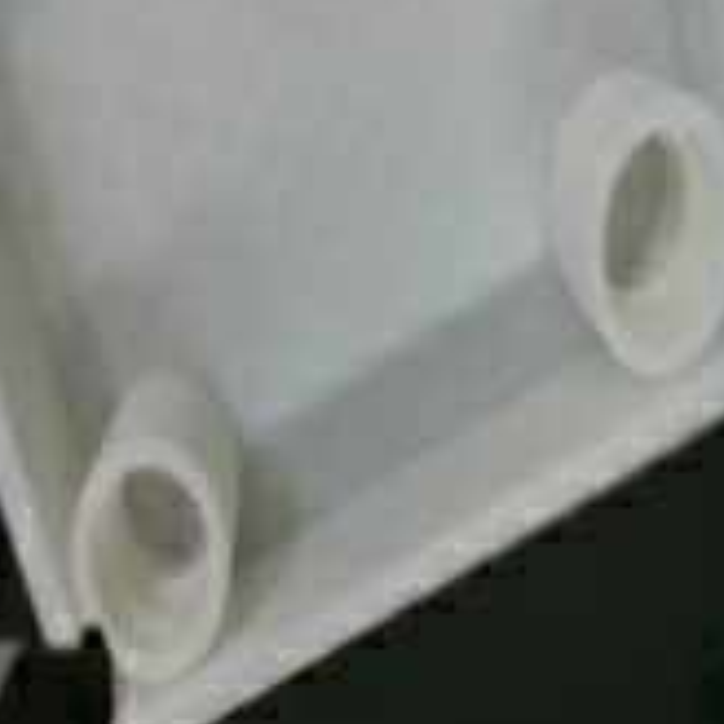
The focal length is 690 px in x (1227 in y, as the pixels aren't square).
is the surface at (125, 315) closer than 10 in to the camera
Yes.
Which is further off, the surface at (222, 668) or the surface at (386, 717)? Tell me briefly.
The surface at (386, 717), it's more distant.
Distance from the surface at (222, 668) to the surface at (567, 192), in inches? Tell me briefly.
I get 3.8 in.
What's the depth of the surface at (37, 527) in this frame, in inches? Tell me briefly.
5.6 in or so.
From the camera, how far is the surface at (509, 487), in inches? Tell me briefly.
Its depth is about 6.3 in.
